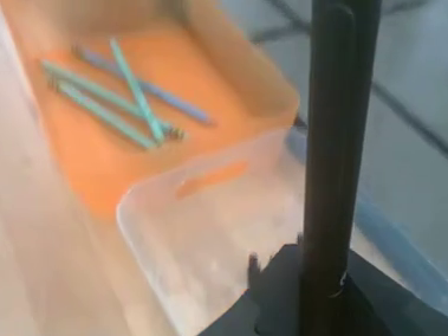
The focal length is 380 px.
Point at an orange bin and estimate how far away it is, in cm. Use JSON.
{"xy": [190, 55], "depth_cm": 45.1}
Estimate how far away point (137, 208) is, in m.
0.31
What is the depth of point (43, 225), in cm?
29.1
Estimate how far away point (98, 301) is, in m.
0.26
